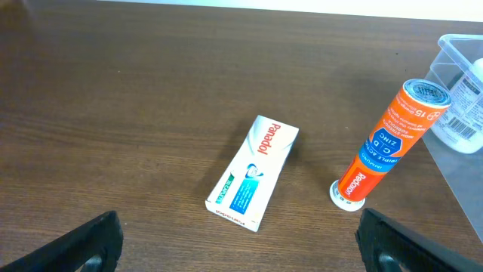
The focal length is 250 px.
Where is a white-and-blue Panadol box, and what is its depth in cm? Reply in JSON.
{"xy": [237, 200], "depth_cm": 21.4}
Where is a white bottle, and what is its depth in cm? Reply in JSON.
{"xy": [456, 128], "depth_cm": 25.7}
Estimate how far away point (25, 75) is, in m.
0.371
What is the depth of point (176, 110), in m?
0.329
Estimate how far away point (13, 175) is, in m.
0.256
